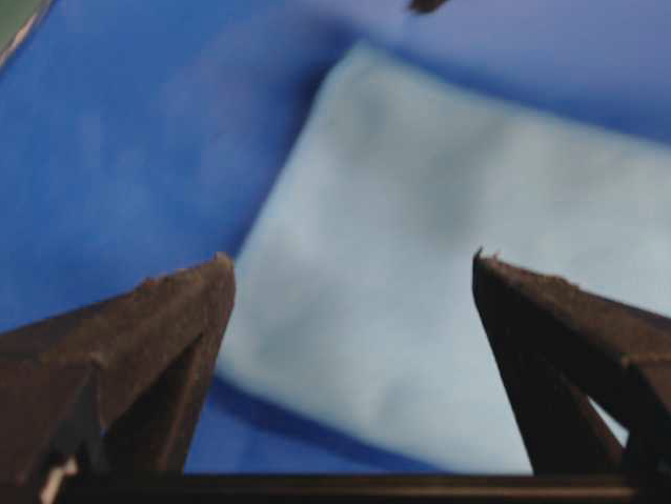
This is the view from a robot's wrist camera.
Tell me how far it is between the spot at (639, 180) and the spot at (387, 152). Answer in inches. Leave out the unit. 3.8
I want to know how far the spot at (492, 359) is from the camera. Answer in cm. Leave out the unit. 22.7
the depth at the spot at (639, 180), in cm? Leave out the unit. 25.9
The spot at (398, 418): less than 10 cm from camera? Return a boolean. false
